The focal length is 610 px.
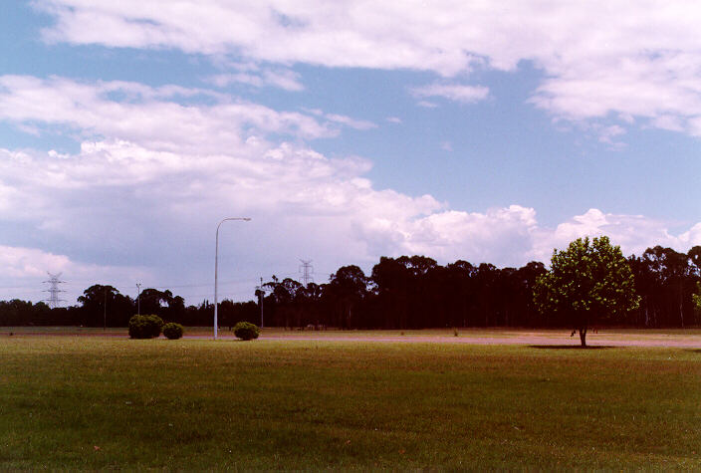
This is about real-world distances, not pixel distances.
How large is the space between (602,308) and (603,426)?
30249 mm

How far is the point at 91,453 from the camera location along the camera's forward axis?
9.39 metres

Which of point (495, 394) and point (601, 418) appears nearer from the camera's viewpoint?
point (601, 418)

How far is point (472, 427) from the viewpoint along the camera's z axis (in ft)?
36.5

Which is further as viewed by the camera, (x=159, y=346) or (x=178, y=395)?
(x=159, y=346)

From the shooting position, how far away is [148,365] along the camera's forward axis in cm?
2211

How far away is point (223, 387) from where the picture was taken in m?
16.1

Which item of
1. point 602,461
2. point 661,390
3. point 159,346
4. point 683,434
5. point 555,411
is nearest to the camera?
point 602,461

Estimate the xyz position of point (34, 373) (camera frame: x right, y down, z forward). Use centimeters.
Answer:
(-984, 428, 1905)

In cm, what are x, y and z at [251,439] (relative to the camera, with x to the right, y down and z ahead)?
(-165, 338, 1018)

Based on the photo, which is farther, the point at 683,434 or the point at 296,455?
the point at 683,434

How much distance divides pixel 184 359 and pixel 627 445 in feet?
62.4

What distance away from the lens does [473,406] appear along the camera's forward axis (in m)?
13.3

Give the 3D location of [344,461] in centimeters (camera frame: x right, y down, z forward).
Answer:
(-9, 327, 891)

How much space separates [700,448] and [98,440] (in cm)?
990

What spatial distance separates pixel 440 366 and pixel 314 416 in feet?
37.0

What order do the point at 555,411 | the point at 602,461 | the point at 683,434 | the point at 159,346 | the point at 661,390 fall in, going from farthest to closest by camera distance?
the point at 159,346, the point at 661,390, the point at 555,411, the point at 683,434, the point at 602,461

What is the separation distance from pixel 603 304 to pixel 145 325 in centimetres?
3494

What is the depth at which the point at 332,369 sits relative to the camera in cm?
2088

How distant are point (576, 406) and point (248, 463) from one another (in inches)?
315

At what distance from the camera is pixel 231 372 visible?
784 inches

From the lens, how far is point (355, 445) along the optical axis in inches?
385

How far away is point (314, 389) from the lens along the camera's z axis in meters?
15.7
